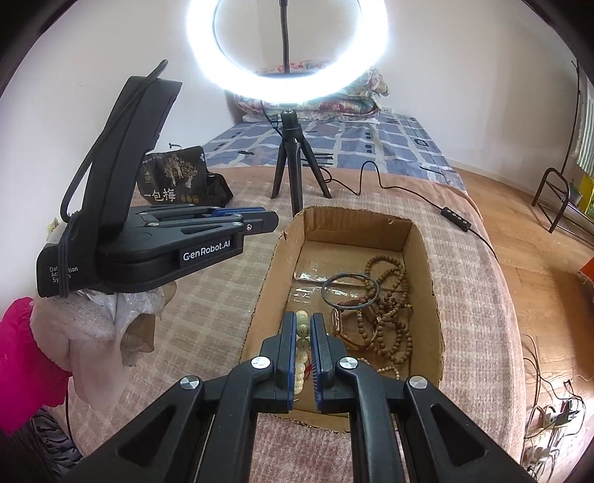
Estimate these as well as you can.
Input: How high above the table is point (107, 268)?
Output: roughly 19.8 cm
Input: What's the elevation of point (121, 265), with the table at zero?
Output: roughly 19.7 cm
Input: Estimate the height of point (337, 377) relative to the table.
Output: roughly 16.6 cm
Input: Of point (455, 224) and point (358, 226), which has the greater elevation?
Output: point (358, 226)
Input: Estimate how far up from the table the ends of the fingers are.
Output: roughly 12.9 cm
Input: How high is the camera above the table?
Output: roughly 24.9 cm
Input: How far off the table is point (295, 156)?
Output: roughly 11.2 cm
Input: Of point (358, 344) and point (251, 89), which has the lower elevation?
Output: point (358, 344)
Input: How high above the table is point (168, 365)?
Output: roughly 0.0 cm
